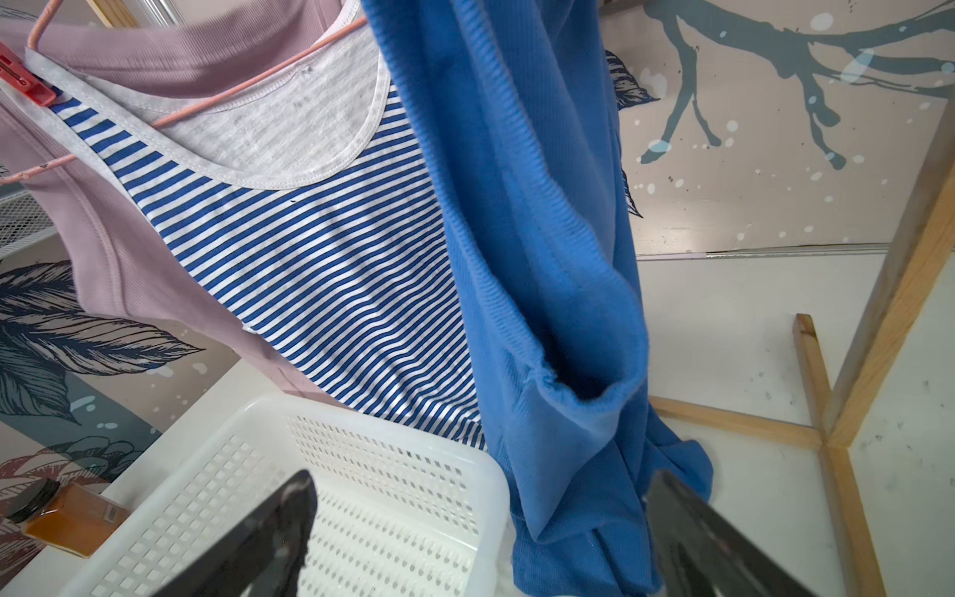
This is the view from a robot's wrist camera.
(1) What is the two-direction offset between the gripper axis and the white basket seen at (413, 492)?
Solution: Left 7cm, then down 22cm.
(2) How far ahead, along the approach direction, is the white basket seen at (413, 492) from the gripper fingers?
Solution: ~15cm.
